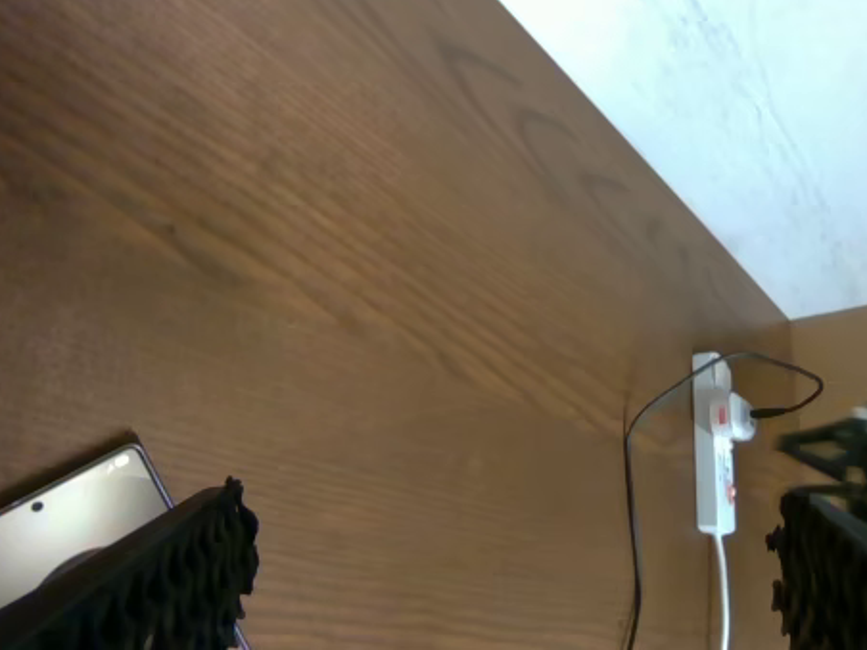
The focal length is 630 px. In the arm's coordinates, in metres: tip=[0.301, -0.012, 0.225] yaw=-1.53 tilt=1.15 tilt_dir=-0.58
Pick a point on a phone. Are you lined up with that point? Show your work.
Phone: at (35, 537)
Spot straight below the gripper: (23, 533)
Gap right in the image ≈ 0.004 m
Gap up in the image ≈ -0.001 m
Image right, in the arm's axes = (cos(yaw), sin(yaw)) = (cos(-1.53), sin(-1.53)) = (0.041, -0.999)
Image up, in the arm's axes = (-sin(yaw), cos(yaw)) = (0.999, 0.041)
Move = gap right * image right + gap up * image up = 0.004 * (0.041, -0.999) + (-0.001) * (0.999, 0.041) = (-0.001, -0.004) m
Goal = tip + move = (0.301, -0.012) + (-0.001, -0.004) = (0.300, -0.016) m
Distance to move = sqrt((-0.001)^2 + (-0.004)^2) = 0.004 m
Lined up (within 0.02 m)? 0.004 < 0.02, so yes
